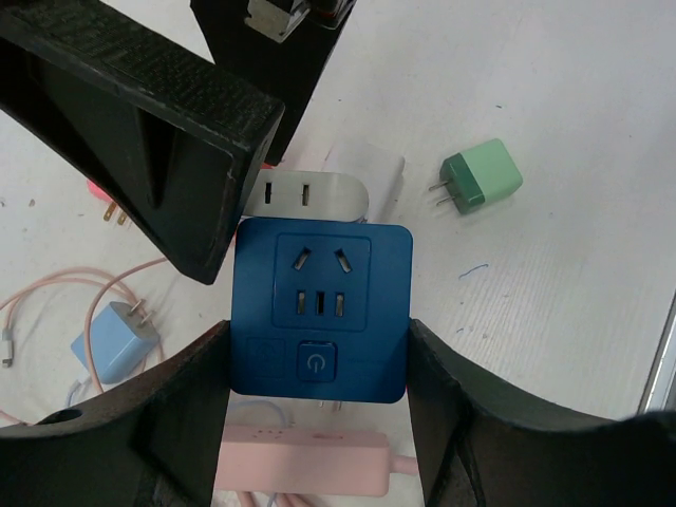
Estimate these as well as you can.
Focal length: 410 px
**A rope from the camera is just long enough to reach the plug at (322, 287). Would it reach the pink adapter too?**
no

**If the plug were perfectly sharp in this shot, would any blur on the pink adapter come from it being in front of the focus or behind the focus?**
behind the focus

